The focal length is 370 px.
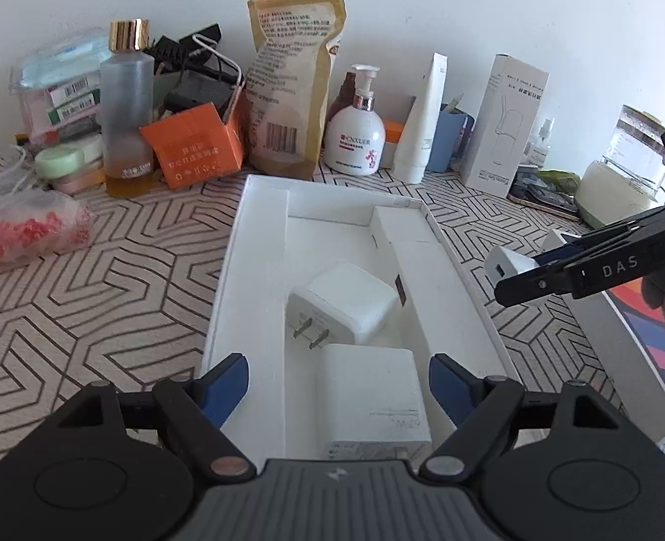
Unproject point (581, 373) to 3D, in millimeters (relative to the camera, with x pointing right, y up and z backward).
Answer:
(209, -86, -246)

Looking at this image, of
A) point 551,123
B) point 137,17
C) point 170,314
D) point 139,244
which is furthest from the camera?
point 551,123

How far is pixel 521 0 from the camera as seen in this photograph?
42.9 centimetres

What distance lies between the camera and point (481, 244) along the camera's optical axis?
15.16 inches

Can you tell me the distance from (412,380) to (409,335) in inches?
2.05

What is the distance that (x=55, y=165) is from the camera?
0.29 meters

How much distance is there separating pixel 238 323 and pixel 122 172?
240 mm

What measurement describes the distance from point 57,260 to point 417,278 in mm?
290

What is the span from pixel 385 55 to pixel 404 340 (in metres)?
0.45

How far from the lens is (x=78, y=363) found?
177mm

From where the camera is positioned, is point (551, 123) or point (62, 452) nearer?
point (62, 452)

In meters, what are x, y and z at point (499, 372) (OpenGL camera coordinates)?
(0.098, -0.059, -0.193)

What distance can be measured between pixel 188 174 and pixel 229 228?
91 mm

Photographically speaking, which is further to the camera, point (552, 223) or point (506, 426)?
point (552, 223)

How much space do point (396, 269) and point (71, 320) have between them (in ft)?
0.78

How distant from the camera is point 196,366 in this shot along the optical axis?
19.9 centimetres

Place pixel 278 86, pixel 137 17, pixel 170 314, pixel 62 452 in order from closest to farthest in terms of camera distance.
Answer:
pixel 62 452
pixel 170 314
pixel 278 86
pixel 137 17

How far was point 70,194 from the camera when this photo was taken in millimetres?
323

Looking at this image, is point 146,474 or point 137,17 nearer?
point 146,474

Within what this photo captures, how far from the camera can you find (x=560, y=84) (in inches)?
20.52

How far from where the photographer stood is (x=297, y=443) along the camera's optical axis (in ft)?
0.56

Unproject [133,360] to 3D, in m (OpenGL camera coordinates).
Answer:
(-0.118, -0.053, -0.191)

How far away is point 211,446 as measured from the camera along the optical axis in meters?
0.07
